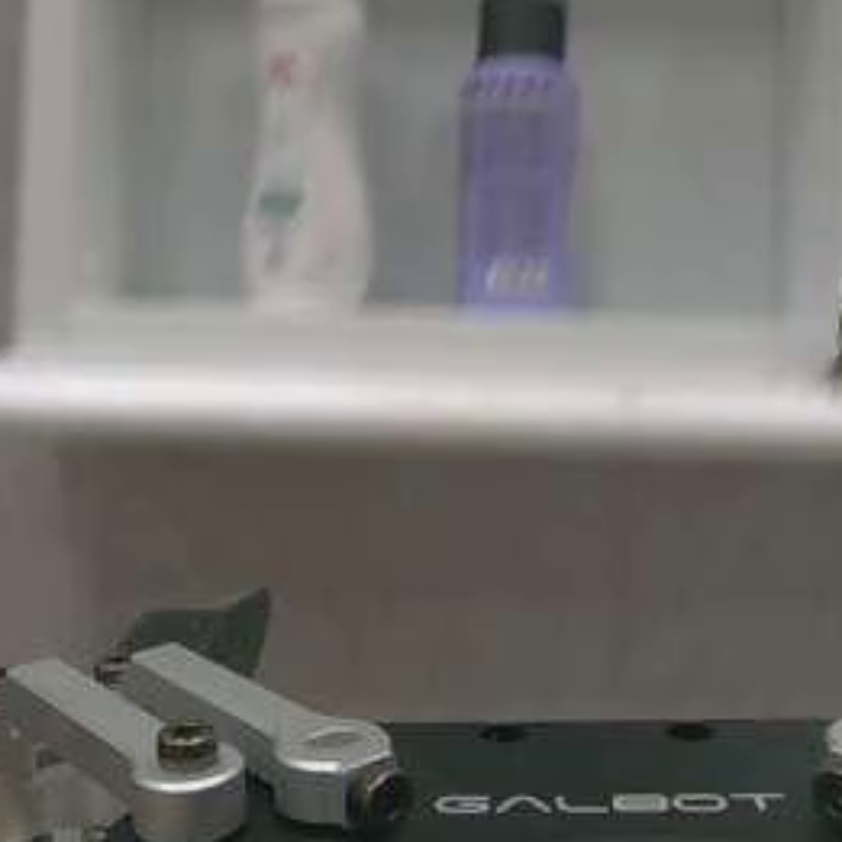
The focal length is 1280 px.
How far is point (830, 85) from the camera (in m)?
0.449
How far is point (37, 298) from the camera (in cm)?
43.3
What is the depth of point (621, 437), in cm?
41.9
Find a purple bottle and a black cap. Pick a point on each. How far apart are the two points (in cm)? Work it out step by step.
Purple bottle: at (521, 111), depth ≈ 46.4 cm
Black cap: at (521, 20), depth ≈ 47.1 cm
Gap in the image plane ≈ 3.5 cm
Depth gap = 47.1 − 46.4 = 0.7 cm
Total distance = √(gap in the image plane² + depth gap²) = √(3.5² + 0.7²) = 3.6 cm
